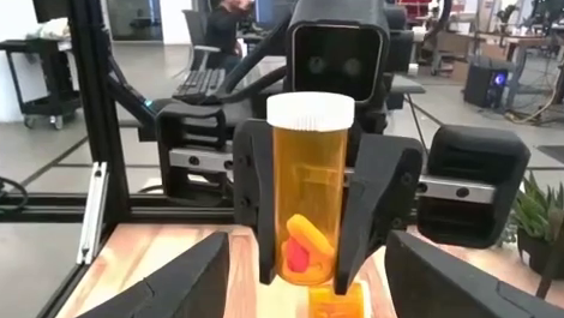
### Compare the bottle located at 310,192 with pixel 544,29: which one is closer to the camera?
Going with the bottle located at 310,192.

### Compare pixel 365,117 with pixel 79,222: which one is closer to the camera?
Going with pixel 365,117.

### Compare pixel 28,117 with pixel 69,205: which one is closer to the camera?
Going with pixel 69,205.

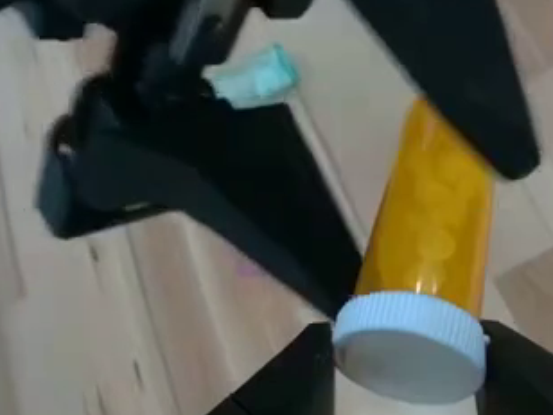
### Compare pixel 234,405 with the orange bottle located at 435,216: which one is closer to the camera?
Going with pixel 234,405.

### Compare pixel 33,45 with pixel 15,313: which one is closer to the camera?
Going with pixel 15,313.

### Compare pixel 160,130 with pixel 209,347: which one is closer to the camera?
Going with pixel 160,130.

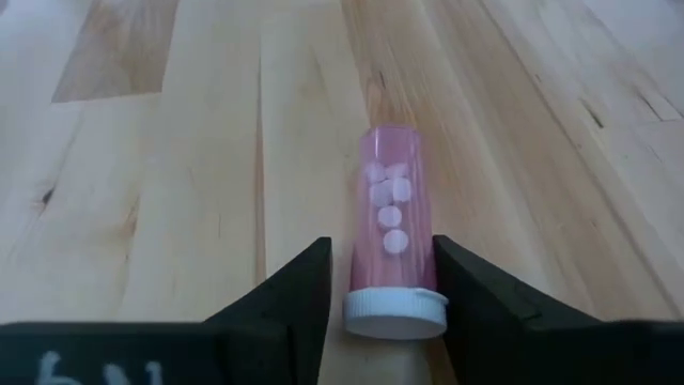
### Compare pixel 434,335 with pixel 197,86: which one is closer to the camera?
Going with pixel 434,335.

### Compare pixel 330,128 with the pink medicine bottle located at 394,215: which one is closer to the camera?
Going with the pink medicine bottle located at 394,215.

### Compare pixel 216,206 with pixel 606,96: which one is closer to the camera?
Going with pixel 216,206.

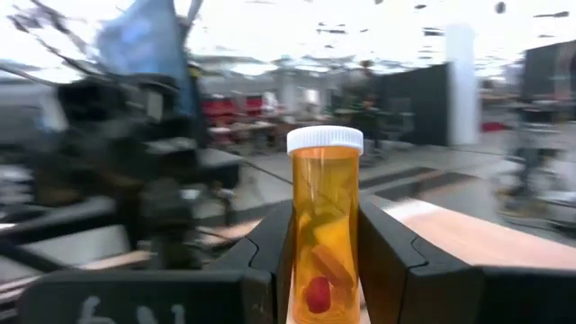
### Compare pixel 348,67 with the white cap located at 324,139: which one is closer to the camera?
Going with the white cap located at 324,139.

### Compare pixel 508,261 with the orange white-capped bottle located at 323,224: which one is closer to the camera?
Going with the orange white-capped bottle located at 323,224.

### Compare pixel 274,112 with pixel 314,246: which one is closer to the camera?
Going with pixel 314,246.

